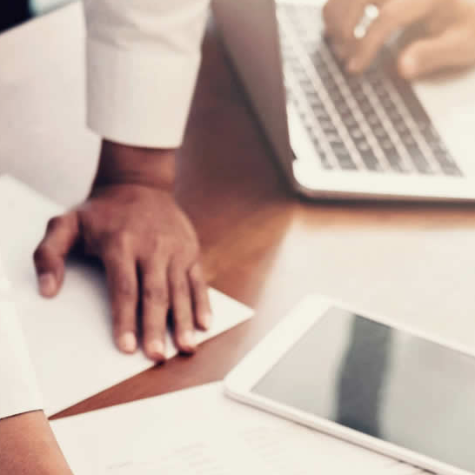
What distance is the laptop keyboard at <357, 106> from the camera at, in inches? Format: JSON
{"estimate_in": 47.1}
